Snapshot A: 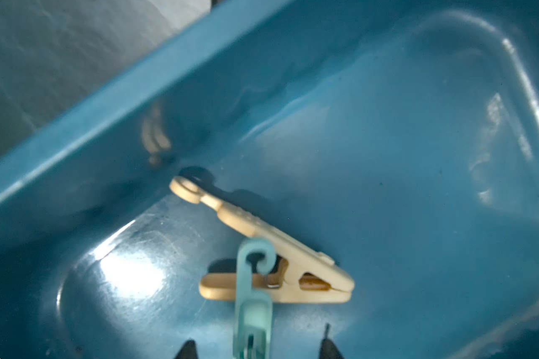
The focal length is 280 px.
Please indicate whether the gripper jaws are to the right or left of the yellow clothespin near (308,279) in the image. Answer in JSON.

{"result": "left"}

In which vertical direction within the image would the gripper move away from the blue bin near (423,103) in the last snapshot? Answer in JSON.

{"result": "down"}

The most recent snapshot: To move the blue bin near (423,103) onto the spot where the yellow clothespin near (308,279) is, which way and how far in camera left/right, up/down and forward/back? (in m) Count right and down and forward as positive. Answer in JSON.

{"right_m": -0.047, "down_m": 0.065, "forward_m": -0.003}

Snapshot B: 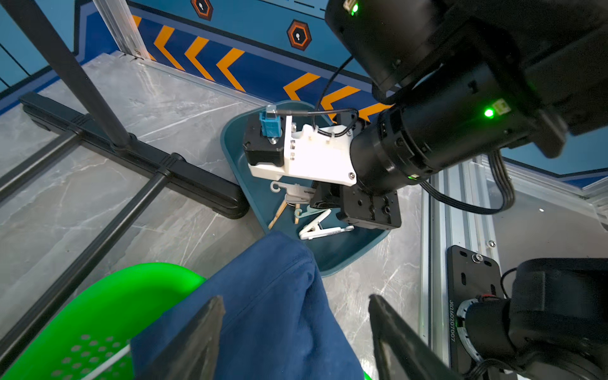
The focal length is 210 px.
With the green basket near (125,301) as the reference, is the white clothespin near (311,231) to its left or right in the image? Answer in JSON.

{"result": "right"}

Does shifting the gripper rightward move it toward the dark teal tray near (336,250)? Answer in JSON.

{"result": true}

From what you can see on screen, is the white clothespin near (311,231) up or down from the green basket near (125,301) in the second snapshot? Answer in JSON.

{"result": "up"}

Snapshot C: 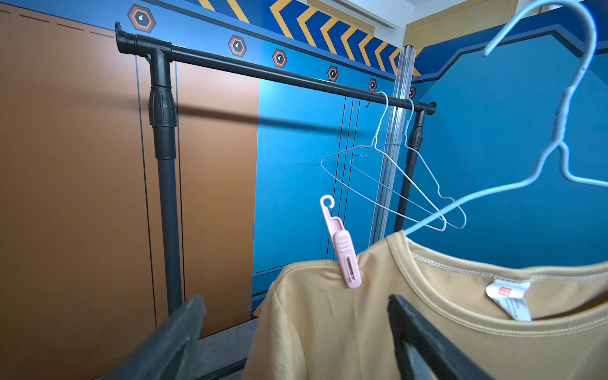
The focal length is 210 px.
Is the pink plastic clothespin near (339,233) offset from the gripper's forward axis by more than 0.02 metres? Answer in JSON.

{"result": true}

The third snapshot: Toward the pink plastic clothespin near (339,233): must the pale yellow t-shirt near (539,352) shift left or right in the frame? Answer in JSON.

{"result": "left"}

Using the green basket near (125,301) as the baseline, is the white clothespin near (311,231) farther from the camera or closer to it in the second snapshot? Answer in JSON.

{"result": "farther"}

